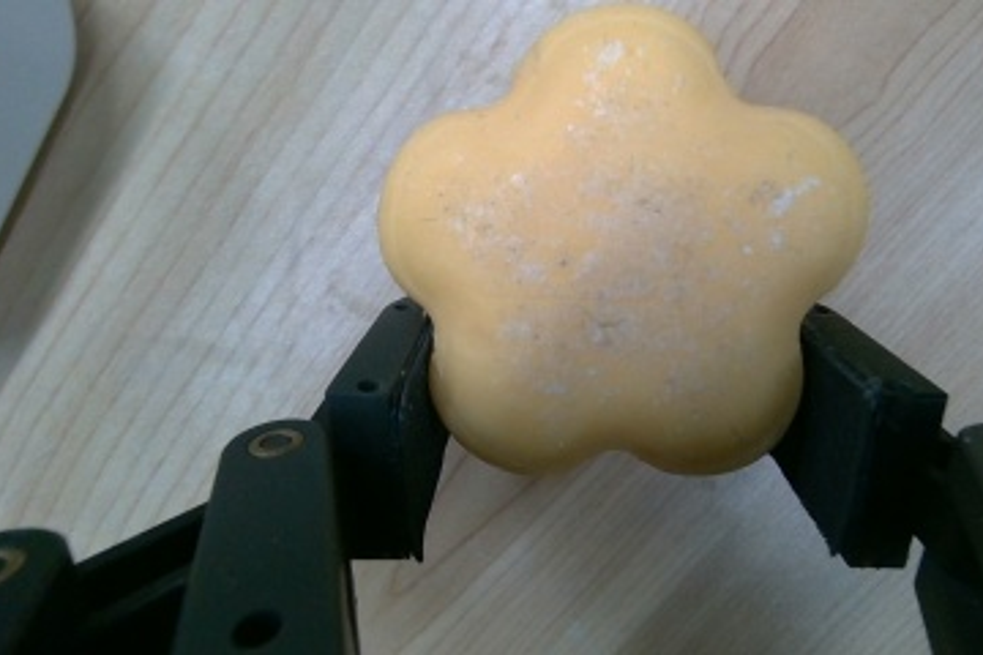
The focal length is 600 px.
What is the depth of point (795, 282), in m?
0.072
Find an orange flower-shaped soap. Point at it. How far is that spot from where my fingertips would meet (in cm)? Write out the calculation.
Where the fingertips would meet: pixel (596, 338), depth: about 11.2 cm
Orange flower-shaped soap: pixel (626, 214), depth: about 6.9 cm
Forward = object depth - fingertip depth = 6.9 - 11.2 = -4.3 cm
Right of the fingertips: about 0.0 cm
Down from the fingertips: about -1.5 cm
Total distance = sqrt(forward^2 + right^2 + down^2) = sqrt((-4.3)^2 + 0.0^2 + (-1.5)^2) = 4.6 cm
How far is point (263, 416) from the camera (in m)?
0.125
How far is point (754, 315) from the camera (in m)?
0.072
